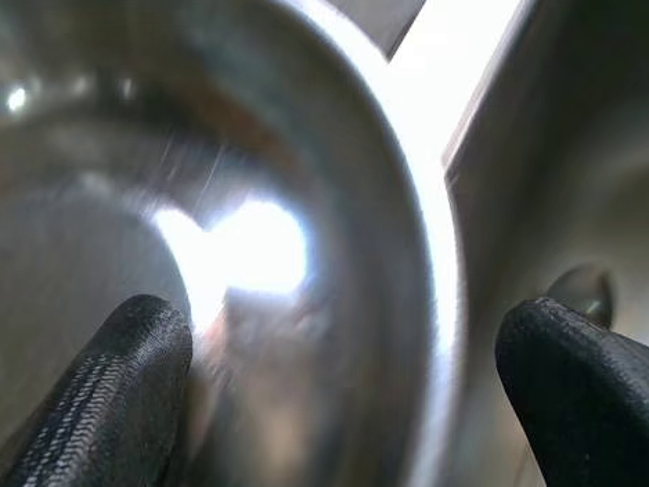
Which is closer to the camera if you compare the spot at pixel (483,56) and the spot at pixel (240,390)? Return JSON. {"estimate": "spot at pixel (240,390)"}
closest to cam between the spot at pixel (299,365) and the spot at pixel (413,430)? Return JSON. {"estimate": "spot at pixel (413,430)"}
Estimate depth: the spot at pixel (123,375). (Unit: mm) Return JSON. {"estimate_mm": 72}
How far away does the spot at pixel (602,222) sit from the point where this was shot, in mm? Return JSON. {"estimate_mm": 323}
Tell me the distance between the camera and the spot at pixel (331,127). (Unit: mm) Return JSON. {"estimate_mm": 122}
